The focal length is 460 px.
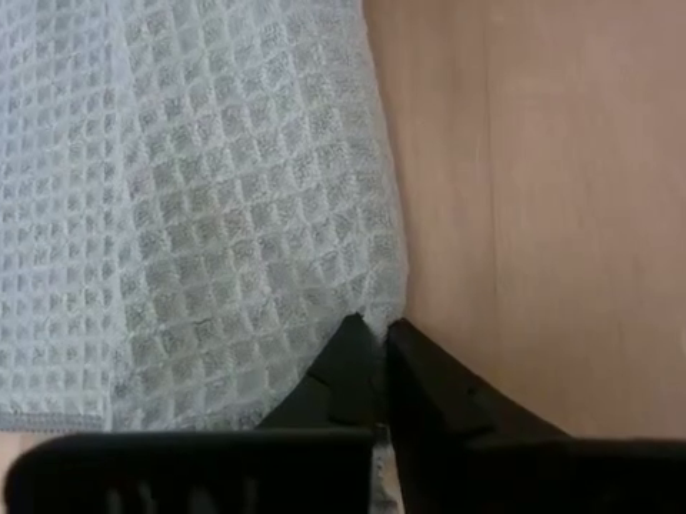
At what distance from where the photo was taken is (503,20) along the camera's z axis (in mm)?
100

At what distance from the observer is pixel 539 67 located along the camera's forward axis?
0.10 metres

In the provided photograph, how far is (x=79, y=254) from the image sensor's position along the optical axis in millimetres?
123

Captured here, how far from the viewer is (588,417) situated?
9.0cm

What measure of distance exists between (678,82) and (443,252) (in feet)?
0.18

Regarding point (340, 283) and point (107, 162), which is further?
point (107, 162)

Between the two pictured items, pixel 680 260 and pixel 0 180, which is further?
pixel 0 180

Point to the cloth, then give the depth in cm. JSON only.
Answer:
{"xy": [303, 214], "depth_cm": 10.1}

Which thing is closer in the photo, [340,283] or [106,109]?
[340,283]

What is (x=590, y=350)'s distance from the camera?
0.09 metres

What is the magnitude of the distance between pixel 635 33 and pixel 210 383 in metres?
0.11

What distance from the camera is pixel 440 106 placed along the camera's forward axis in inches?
4.01

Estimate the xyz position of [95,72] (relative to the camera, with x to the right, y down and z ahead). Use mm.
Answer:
(-68, -51, 125)

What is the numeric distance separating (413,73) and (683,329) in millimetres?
75

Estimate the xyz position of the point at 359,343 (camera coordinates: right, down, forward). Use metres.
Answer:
(0.003, 0.016, 0.088)

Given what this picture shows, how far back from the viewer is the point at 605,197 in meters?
0.09

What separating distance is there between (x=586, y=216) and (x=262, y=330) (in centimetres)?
7.1

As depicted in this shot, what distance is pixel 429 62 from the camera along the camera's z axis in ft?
0.34
